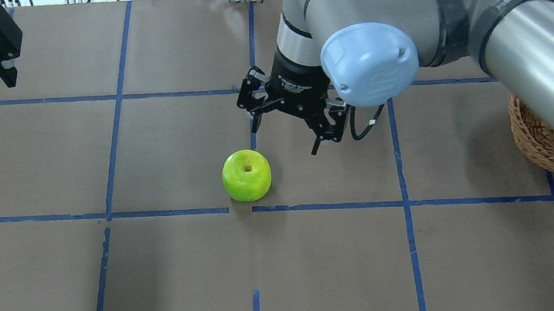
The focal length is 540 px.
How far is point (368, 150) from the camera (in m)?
0.917
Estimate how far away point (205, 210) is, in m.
0.893
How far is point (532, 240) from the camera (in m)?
0.835
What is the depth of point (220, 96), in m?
0.984
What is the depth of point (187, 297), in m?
0.829
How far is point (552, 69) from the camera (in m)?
0.397
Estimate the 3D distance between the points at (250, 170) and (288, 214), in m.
0.098
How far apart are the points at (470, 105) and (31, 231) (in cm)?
78.3
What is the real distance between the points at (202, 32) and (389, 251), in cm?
55.1
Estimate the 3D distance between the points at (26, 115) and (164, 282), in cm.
42.5
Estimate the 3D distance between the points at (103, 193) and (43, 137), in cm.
16.8
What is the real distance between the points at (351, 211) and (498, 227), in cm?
22.8
